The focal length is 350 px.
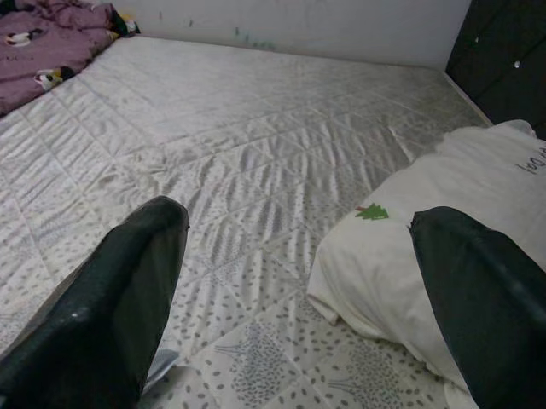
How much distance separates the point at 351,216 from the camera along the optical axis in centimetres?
51.1

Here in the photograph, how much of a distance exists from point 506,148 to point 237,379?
0.562m

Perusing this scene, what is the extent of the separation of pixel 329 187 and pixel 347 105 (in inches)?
16.99

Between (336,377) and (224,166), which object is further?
(224,166)

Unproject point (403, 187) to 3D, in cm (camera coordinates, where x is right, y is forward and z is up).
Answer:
(20.4, 53.8, 2.3)

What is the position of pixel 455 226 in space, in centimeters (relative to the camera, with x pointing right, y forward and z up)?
(4.4, 8.4, -0.6)

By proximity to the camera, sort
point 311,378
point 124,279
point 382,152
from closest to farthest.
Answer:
point 124,279, point 311,378, point 382,152

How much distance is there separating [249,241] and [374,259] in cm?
22.7

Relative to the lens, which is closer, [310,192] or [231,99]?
[310,192]

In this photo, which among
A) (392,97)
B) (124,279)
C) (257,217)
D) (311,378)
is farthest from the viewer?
(392,97)

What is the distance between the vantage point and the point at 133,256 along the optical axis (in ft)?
0.220

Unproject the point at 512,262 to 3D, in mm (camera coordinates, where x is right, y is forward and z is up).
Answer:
(47, 68, -12)

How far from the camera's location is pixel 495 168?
1.755ft

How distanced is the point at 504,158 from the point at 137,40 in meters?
1.314

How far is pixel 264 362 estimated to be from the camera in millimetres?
442

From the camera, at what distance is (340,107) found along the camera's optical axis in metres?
1.044

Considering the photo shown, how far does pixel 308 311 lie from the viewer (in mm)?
504

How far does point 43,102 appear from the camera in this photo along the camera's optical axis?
92.3 centimetres

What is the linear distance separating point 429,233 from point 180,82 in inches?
43.96

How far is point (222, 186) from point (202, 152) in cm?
13.3

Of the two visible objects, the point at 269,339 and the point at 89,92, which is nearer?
the point at 269,339

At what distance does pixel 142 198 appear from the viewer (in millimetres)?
661

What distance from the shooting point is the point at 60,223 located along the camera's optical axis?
598 millimetres
